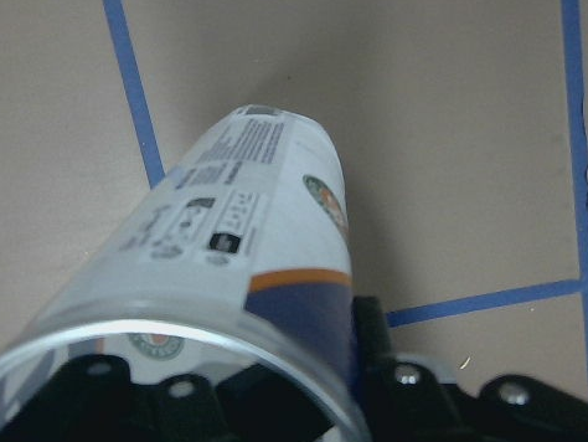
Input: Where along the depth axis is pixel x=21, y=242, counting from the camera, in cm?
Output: 33.9 centimetres
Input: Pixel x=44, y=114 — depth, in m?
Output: 0.318 metres
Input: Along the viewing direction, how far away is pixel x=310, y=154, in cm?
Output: 23.2 centimetres
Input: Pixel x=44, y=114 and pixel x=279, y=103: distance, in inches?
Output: 5.1 inches
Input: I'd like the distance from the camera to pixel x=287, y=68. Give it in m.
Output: 0.312 metres
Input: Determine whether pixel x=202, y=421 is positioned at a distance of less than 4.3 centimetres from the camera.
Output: No
